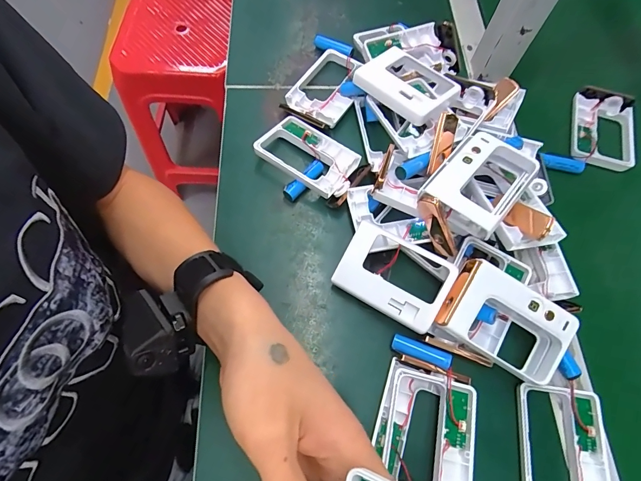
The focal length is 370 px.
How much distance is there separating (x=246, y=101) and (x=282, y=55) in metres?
0.078

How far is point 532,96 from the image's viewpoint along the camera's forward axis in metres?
1.051

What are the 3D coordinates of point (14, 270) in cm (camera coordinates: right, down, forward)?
(-16.1, 1.6, 19.8)

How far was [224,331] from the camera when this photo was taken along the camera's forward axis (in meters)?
0.225

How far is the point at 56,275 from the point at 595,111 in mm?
570

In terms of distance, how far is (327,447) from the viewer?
0.186 metres

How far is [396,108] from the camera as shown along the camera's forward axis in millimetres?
364

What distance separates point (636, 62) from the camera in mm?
859

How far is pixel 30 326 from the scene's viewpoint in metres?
0.213

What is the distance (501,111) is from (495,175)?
0.083 metres

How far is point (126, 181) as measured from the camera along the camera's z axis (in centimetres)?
32.9

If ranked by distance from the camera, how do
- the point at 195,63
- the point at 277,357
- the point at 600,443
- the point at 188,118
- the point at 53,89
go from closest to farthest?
1. the point at 277,357
2. the point at 53,89
3. the point at 600,443
4. the point at 195,63
5. the point at 188,118

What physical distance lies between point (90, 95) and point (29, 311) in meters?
0.187

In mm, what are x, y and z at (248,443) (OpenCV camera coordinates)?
(-35, 98, 178)

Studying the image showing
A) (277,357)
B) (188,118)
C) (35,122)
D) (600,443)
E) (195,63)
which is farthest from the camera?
(188,118)

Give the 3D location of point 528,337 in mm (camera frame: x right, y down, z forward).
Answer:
(185, 86, 322)

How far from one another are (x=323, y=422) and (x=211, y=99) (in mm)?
803

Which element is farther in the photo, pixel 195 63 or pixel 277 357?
pixel 195 63

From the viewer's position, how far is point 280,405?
0.608ft

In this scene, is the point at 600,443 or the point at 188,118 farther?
the point at 188,118

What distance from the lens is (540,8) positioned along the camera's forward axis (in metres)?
0.367
